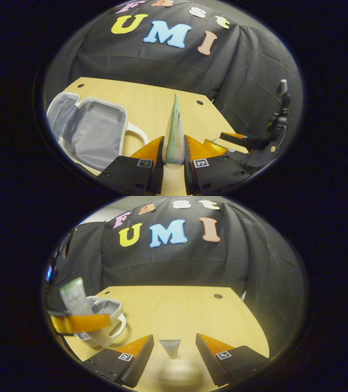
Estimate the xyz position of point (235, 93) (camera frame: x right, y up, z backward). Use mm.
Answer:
(607, 79, -711)

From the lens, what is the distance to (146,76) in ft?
2.633

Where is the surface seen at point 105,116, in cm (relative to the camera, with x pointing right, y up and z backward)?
(-28.0, -7.8, -26.9)

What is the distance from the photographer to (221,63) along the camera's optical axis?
29.39 inches

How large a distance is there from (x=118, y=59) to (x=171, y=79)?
604mm

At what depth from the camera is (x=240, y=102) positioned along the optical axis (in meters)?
0.691

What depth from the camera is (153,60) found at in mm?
727

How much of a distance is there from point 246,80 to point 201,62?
519 mm

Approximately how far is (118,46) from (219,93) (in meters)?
1.250

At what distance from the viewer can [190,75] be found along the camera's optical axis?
0.865 m

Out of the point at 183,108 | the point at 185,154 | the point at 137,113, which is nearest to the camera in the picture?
the point at 185,154

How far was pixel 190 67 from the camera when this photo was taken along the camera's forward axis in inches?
31.88

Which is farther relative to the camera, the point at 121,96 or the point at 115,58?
the point at 115,58

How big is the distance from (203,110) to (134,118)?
46.0 centimetres

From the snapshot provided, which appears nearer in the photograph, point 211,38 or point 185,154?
point 185,154

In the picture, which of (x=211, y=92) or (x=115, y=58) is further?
(x=211, y=92)

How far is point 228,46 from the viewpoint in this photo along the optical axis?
62.6 centimetres

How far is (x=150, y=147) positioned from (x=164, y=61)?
0.813 meters

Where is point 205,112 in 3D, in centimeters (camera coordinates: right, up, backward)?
(21.7, -10.2, -57.4)

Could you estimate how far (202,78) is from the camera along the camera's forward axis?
2.910 ft

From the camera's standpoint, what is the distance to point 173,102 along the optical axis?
575 millimetres

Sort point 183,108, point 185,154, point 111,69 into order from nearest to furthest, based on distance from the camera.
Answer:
point 185,154
point 183,108
point 111,69

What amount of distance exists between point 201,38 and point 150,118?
92.8 centimetres
